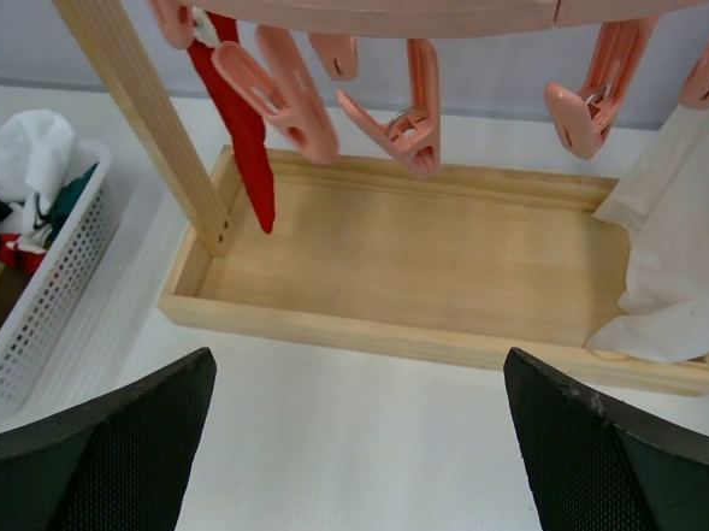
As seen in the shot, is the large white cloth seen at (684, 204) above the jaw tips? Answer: Yes.
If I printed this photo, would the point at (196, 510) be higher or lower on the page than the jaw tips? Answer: Lower.
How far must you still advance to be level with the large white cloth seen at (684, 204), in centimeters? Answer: Around 26.2 cm.
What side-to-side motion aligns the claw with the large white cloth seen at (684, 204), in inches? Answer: 11.7 in right.
